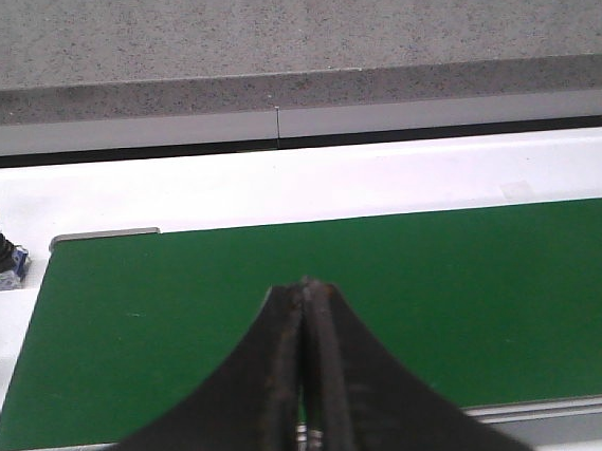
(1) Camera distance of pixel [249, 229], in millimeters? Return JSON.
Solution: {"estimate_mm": 388}
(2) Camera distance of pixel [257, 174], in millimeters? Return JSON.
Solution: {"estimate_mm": 525}
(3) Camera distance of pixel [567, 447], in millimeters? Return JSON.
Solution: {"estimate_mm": 349}
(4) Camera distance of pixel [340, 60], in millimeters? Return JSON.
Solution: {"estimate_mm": 491}
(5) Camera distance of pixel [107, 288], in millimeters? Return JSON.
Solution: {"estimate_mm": 356}
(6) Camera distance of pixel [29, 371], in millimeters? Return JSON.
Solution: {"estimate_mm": 318}
